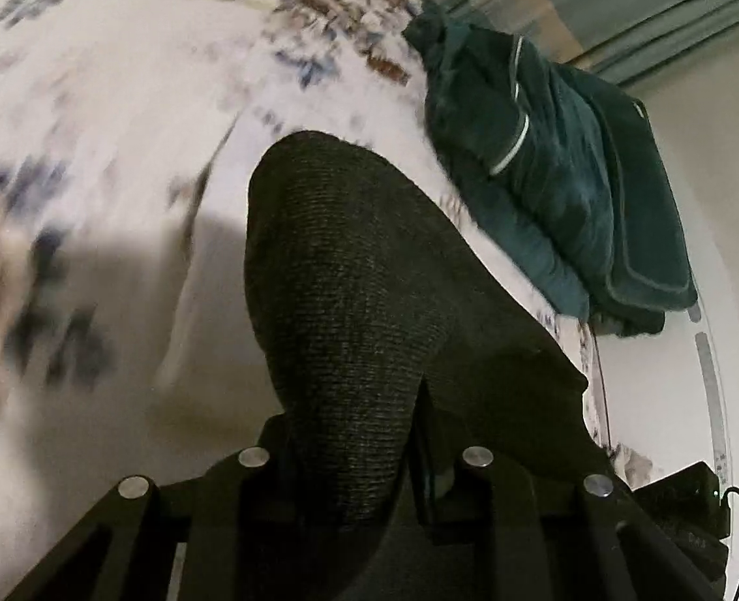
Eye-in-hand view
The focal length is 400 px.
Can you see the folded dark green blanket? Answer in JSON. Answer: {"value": true}
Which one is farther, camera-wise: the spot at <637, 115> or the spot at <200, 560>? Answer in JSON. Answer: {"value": "spot at <637, 115>"}
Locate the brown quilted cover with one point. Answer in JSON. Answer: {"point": null}
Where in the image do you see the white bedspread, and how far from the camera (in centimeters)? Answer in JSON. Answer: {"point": [53, 107], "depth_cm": 19.4}
